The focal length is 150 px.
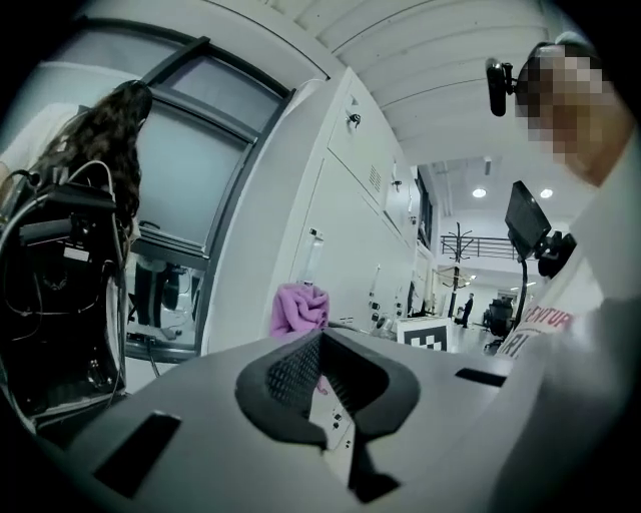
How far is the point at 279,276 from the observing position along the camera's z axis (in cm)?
23.3

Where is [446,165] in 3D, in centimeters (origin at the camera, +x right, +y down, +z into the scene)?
(391.8, -283.9, 353.1)

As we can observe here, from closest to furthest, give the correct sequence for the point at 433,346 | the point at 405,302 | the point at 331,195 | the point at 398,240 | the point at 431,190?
the point at 433,346 < the point at 331,195 < the point at 398,240 < the point at 405,302 < the point at 431,190

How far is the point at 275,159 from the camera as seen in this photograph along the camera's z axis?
405 mm

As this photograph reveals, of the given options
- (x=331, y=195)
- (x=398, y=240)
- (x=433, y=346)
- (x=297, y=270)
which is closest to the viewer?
(x=433, y=346)

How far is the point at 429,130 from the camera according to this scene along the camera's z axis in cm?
120.9

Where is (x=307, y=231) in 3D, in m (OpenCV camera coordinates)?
(-0.024, -0.043, 0.265)

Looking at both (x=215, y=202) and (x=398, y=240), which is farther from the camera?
(x=215, y=202)

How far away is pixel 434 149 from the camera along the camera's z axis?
1261mm

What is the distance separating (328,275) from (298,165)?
229 mm

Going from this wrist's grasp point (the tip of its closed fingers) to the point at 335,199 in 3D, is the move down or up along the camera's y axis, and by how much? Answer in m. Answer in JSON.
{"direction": "up", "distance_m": 0.173}

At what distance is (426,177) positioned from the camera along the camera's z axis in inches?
161.16

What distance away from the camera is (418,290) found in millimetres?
1478

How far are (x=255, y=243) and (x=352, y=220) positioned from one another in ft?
0.75

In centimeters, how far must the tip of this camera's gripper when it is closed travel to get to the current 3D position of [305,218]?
19.5

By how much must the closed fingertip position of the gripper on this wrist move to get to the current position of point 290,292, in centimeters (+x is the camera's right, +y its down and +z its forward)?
(-4.5, -0.9, 7.0)

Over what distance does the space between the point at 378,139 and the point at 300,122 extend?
0.28m

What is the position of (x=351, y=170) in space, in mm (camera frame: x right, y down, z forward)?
(74, -213, 344)

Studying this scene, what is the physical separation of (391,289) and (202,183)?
116.3 cm

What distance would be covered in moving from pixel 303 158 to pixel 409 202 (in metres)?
0.69

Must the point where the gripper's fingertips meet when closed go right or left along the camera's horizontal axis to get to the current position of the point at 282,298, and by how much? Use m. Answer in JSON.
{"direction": "left", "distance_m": 0.055}

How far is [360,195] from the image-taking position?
0.38 metres

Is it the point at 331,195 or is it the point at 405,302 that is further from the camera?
the point at 405,302

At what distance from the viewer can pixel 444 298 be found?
214.42 inches

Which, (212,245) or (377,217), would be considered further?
(212,245)

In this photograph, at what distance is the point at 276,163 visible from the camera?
1.245ft

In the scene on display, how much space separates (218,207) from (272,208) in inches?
28.22
